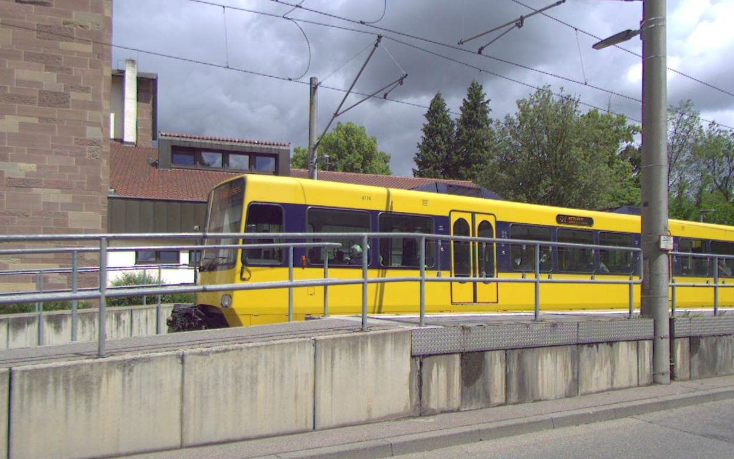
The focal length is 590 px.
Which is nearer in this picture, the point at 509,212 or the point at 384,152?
the point at 509,212

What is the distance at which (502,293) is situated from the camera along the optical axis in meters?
14.2

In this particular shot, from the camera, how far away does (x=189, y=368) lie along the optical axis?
178 inches

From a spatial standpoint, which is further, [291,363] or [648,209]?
[648,209]

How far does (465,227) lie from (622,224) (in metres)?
6.02

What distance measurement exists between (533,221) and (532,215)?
172mm

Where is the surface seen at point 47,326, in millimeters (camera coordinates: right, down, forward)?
(-6640, 1923, 11760)

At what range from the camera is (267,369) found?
4926mm

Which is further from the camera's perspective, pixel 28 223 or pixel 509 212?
pixel 28 223

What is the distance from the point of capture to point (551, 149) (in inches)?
1094

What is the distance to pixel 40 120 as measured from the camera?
1881 cm

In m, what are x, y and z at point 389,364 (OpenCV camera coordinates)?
(0.22, 1.26, 5.61)

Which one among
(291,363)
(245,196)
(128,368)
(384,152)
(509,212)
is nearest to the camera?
(128,368)

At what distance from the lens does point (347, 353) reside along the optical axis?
17.6 feet

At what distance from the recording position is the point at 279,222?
1105 cm

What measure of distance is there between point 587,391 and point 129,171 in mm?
24621

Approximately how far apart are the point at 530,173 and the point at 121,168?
19.0m

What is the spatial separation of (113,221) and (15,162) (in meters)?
4.51

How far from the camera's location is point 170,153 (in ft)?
103

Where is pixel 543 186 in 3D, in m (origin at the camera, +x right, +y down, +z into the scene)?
(8.61, -2.01, 29.36)

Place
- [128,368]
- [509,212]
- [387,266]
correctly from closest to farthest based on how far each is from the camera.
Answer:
[128,368], [387,266], [509,212]

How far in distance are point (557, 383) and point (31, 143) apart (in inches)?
712

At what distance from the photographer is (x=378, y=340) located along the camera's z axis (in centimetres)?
559
